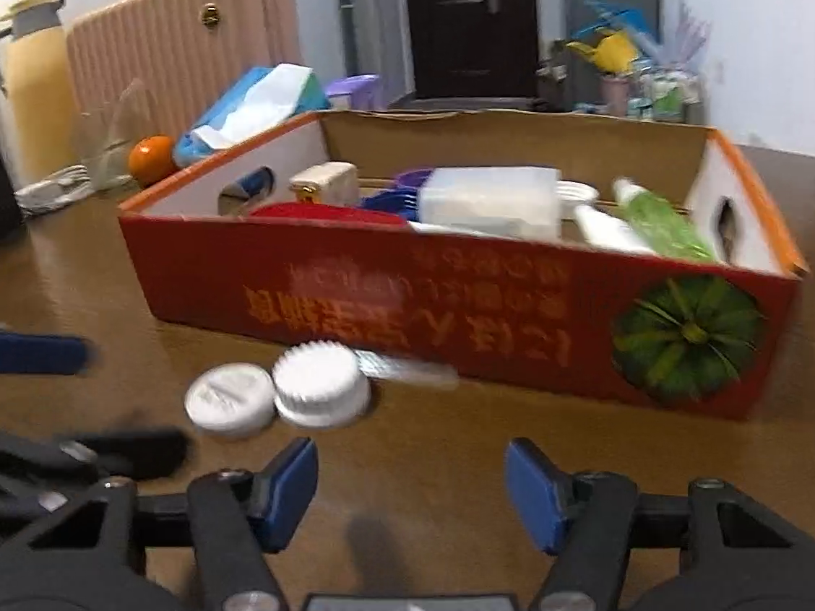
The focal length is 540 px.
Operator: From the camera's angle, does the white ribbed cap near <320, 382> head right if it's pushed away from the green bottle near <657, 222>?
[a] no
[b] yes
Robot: a
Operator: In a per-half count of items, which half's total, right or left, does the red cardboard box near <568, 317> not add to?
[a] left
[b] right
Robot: a
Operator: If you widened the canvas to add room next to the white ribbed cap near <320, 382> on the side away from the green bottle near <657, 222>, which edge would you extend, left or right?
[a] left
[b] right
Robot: a
